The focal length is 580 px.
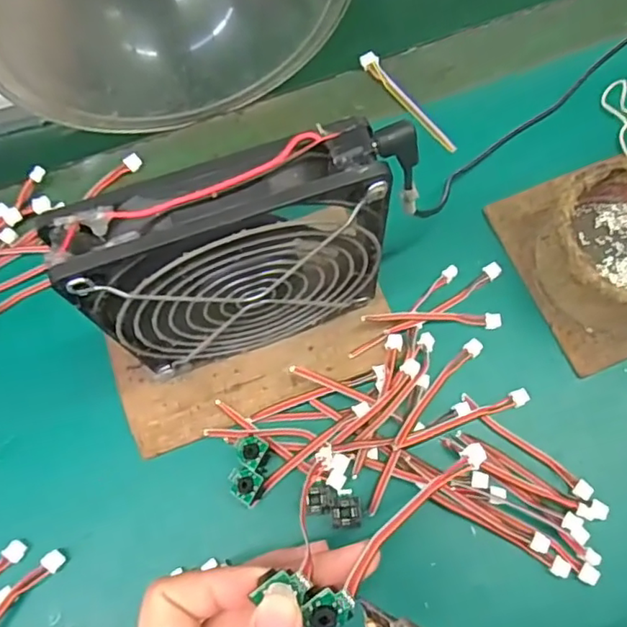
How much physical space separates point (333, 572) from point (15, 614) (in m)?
0.172

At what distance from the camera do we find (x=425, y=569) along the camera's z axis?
0.263 meters

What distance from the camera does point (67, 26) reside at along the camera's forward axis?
295 millimetres

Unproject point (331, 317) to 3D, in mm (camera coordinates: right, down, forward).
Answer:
(10, 2, 308)

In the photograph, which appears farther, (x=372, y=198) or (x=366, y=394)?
(x=366, y=394)

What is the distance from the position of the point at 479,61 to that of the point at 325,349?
0.216 meters

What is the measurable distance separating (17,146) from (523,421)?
34.5cm

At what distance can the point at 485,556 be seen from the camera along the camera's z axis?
26.4cm

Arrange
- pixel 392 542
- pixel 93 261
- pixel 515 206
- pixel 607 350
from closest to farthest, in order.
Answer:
pixel 93 261, pixel 392 542, pixel 607 350, pixel 515 206

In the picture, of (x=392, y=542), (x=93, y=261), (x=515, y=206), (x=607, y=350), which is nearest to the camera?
(x=93, y=261)

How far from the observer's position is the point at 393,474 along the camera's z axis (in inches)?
10.78

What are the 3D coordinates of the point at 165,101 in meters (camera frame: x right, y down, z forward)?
(-0.082, -0.118, 0.337)

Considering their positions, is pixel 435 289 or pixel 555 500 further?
pixel 435 289

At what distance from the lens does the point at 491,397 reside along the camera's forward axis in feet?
0.959

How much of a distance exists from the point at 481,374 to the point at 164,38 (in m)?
0.239

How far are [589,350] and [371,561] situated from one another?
0.178 metres

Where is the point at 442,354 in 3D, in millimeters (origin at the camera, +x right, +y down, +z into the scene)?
(68, 22, 297)

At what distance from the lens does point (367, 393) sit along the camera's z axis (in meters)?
0.287

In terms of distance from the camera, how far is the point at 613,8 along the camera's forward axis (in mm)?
381

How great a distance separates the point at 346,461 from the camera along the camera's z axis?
0.275m

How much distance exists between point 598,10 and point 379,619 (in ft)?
1.308

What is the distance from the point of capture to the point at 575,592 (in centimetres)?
25.4

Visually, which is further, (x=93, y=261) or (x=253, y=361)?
(x=253, y=361)
